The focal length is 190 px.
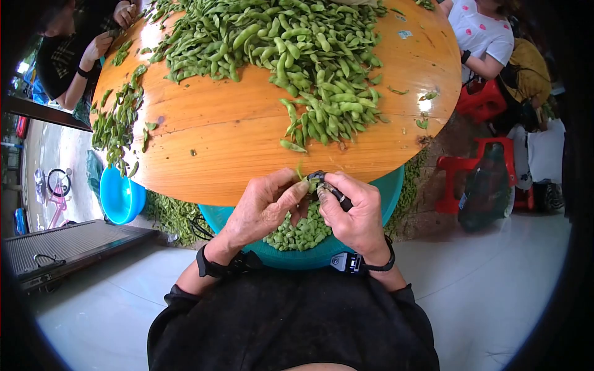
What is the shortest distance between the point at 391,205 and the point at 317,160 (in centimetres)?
17.8

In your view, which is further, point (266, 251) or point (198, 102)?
point (266, 251)

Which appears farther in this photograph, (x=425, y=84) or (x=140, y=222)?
(x=140, y=222)

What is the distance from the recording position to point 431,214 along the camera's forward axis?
1054 millimetres

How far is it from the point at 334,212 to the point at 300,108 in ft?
0.554

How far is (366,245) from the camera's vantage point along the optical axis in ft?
0.672

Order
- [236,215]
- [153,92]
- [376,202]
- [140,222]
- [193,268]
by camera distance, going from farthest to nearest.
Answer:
[140,222] > [153,92] > [193,268] > [236,215] > [376,202]

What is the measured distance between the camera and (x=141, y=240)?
0.993 meters

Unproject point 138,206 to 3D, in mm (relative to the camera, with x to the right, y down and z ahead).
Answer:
(-909, 193, 890)

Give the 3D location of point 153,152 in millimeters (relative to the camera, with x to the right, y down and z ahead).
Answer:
(-250, -42, 289)

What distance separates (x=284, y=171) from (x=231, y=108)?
0.145 m

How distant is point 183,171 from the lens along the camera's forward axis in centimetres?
28.9

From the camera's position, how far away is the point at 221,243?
0.743ft

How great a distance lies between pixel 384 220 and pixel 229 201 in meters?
0.284

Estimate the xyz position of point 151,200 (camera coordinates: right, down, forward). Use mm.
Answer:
(-875, 167, 990)

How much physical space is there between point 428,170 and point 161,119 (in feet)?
4.759

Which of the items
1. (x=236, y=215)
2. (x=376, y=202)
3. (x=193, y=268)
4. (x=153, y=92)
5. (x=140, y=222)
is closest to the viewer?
(x=376, y=202)

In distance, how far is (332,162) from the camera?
0.945ft

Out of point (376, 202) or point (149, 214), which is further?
point (149, 214)

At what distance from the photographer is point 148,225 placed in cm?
102.6

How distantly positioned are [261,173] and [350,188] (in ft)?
0.454

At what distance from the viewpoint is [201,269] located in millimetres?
234

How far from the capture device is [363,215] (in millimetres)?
202
